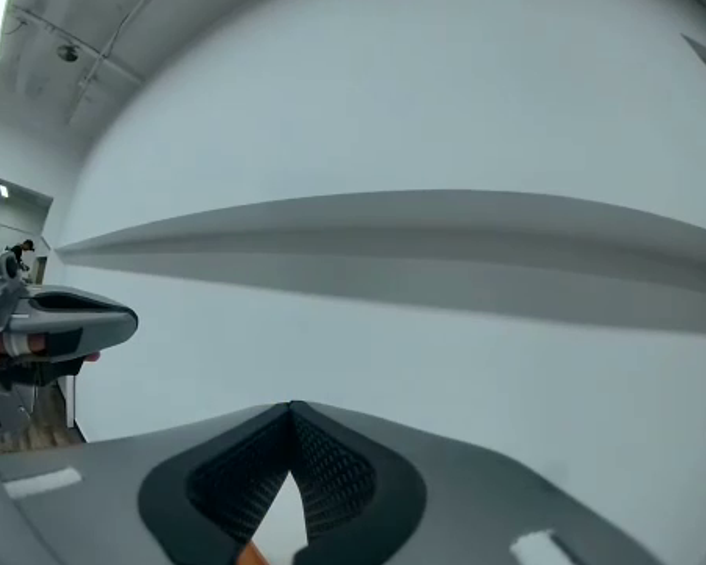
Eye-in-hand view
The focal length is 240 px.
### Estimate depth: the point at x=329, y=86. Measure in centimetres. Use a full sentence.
In this image, the depth of the point at x=329, y=86 is roughly 45.1 cm.

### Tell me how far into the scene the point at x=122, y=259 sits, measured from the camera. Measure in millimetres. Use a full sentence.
The point at x=122, y=259 lies at roughly 902 mm from the camera.

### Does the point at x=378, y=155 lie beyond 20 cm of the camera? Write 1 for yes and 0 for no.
1

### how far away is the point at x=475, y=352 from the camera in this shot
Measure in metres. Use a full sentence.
In camera coordinates, the point at x=475, y=352 has a depth of 0.444 m.

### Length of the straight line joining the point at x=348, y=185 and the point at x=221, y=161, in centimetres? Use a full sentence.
The point at x=348, y=185 and the point at x=221, y=161 sit about 37.6 cm from each other.

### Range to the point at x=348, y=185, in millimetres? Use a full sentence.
Seen from the camera, the point at x=348, y=185 lies at a depth of 387 mm.

